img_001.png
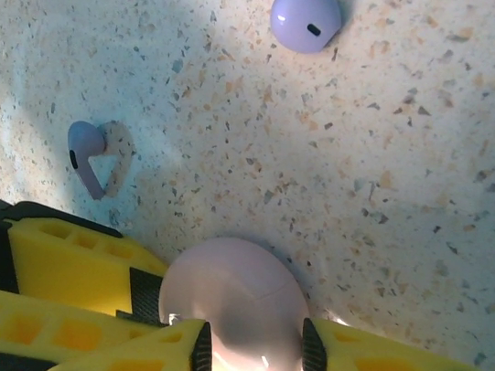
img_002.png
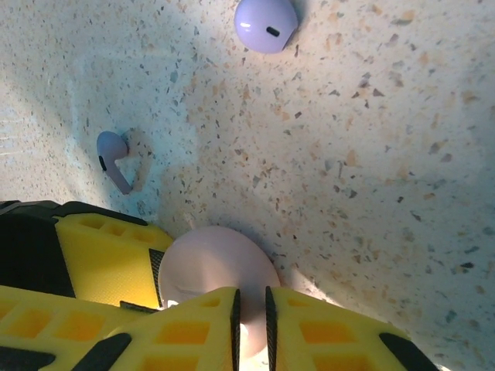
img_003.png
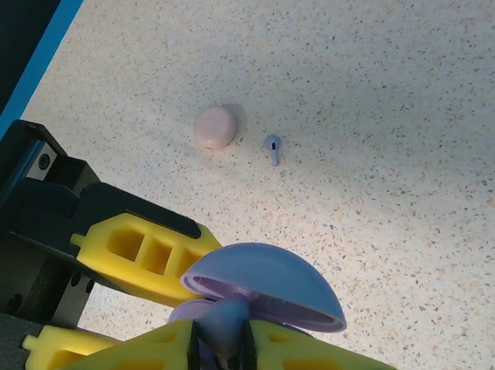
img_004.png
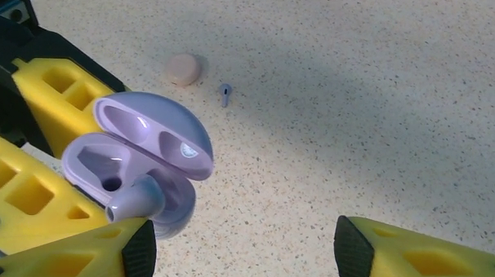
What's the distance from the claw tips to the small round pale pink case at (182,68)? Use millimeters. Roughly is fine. 366 millimeters
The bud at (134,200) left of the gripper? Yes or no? yes
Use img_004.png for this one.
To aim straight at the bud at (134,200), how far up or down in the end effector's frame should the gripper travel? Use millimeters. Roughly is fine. up by 9 millimeters
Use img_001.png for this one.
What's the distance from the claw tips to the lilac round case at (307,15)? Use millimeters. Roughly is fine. 79 millimeters
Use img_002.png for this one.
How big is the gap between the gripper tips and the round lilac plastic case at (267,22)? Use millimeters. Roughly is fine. 79 millimeters
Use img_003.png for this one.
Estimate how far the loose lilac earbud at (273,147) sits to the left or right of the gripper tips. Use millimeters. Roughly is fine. right by 55 millimeters
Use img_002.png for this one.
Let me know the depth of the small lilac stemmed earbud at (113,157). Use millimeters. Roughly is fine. 147 millimeters
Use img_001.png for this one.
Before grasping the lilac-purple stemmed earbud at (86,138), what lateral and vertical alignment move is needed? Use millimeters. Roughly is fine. left by 67 millimeters / up by 32 millimeters
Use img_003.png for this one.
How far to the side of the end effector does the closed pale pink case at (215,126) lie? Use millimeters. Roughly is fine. left by 4 millimeters
